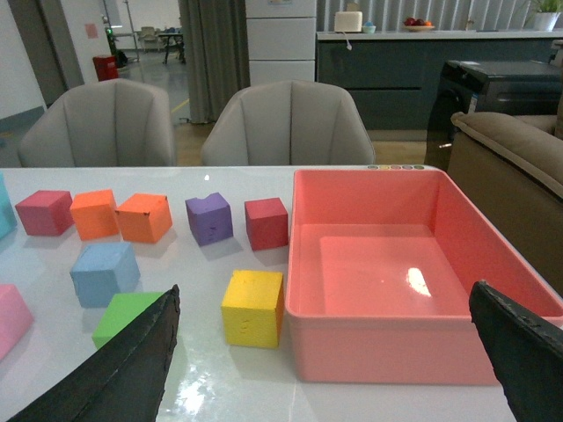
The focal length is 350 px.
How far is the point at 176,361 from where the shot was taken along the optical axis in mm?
389

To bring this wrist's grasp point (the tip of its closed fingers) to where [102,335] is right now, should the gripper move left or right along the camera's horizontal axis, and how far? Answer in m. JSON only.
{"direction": "left", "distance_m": 0.183}

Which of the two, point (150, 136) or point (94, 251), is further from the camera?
point (150, 136)

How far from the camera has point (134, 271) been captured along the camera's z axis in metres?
0.494

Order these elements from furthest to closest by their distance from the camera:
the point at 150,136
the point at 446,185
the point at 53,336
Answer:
1. the point at 150,136
2. the point at 446,185
3. the point at 53,336

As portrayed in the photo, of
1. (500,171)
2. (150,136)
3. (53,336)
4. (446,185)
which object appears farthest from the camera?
(500,171)

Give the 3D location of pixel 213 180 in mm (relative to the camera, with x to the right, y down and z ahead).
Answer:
(-160, -80, 814)

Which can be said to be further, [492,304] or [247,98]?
[247,98]

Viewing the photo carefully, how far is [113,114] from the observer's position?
3.522 ft

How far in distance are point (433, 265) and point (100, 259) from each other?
1.524ft

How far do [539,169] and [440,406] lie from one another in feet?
3.474

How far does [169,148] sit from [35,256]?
20.28 inches

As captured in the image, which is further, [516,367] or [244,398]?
[244,398]

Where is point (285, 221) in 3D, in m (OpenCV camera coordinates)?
(0.005, 0.009, 0.550)

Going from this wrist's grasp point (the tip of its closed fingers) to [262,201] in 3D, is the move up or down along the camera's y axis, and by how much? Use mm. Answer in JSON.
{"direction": "up", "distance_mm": 45}

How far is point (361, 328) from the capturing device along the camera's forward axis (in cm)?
30.8

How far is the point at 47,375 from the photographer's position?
375 millimetres

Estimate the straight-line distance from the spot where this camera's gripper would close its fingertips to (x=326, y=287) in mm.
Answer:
400

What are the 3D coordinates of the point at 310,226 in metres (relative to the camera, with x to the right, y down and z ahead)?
(0.049, 0.020, 0.624)

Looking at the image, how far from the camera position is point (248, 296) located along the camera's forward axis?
15.03 inches

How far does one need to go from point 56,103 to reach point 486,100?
178.0 cm

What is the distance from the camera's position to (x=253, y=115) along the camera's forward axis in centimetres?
104.2

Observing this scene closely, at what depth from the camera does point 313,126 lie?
1.037m

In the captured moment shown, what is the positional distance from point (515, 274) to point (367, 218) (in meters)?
0.273

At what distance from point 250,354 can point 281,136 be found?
78.0 cm

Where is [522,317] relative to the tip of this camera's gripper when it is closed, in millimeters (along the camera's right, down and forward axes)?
(48, 1, -20)

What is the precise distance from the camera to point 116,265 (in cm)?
43.8
